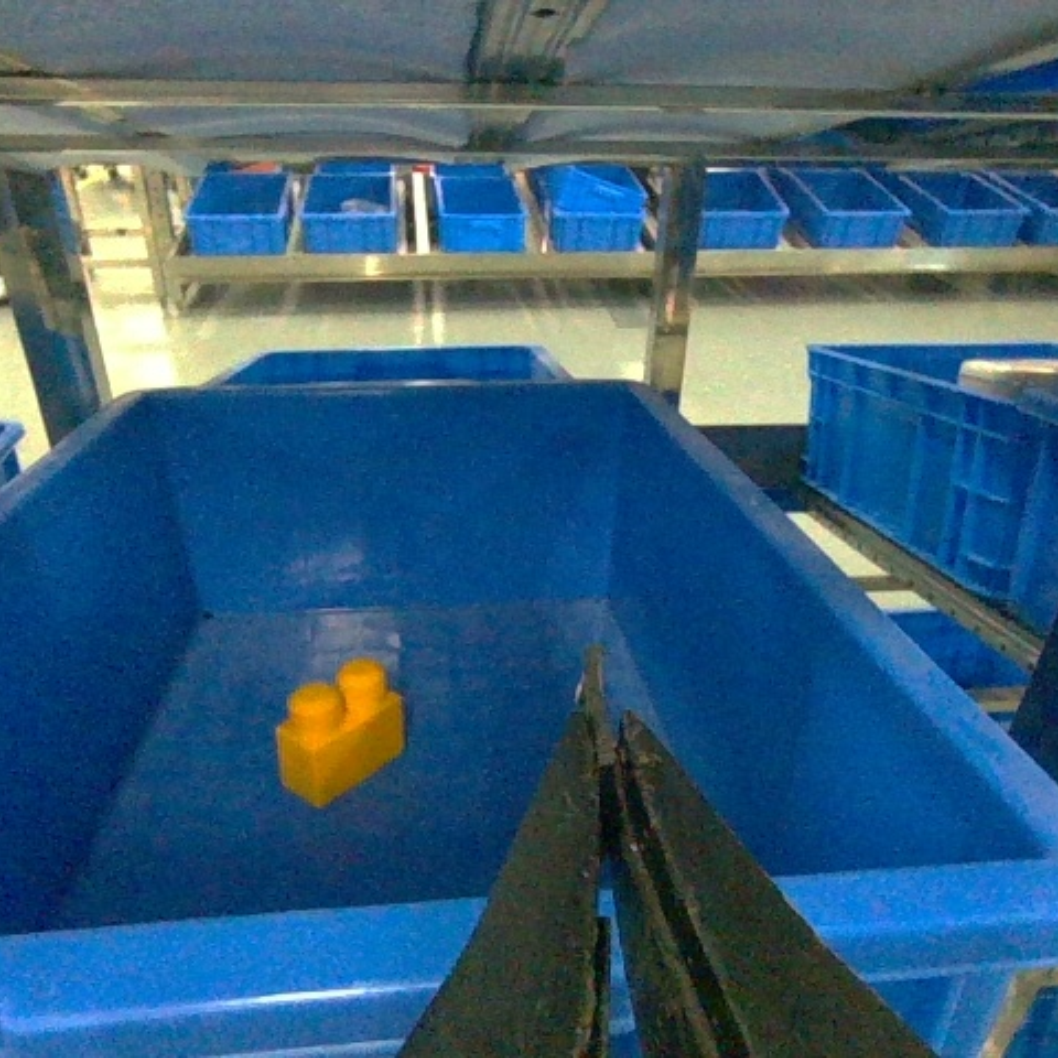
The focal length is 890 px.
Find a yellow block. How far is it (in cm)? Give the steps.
Position in the image: (344, 728)
Endpoints: (280, 766), (396, 694)
Apparent size = √((396 - 280)² + (766 - 694)²) = 137 px
True size ≈ 7.2 cm
Depth = focal length · true size / apparent size = 890 · 7.2 / 137 = 46.8 cm
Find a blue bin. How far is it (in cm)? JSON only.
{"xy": [60, 858], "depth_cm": 41.2}
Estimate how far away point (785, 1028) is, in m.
0.06
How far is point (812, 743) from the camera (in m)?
0.33
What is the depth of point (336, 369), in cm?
103.7
